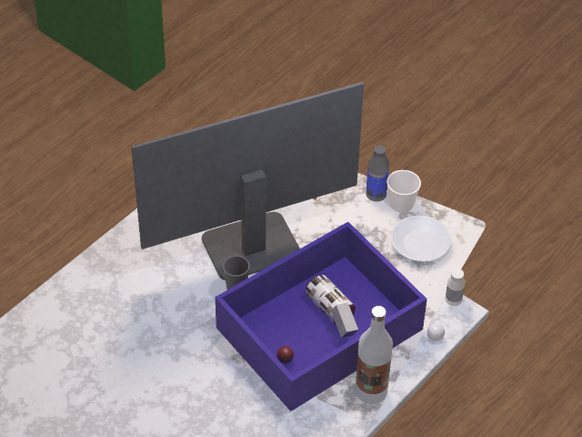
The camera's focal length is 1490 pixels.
Input: How far does the bottle at (377,175) lie from the point of view of this shot (m)?
Output: 3.80 metres.
Input: Say the depth of the cup at (235,270). Report lengths in m.
Output: 3.65 metres.
Input: Estimate how far from the lens the plate at (421,238) is. Report lengths in m.
Output: 3.79 metres.
Input: What's the depth to the monitor at (247,176) (m)?
Output: 3.55 metres.
Input: Quick check: how far is the monitor at (247,176) from the bottle at (377,175) (m)?
Output: 0.41 metres.
Input: I want to know how far the surface at (383,151) is from the camera. Report lengths in m.
Output: 3.77 metres.
Input: Can you tell how far the surface at (258,334) is from the camera (m)?
Output: 3.59 metres.
Input: Let me know the depth of the surface at (259,95). Report lengths in m.
Output: 5.48 metres.
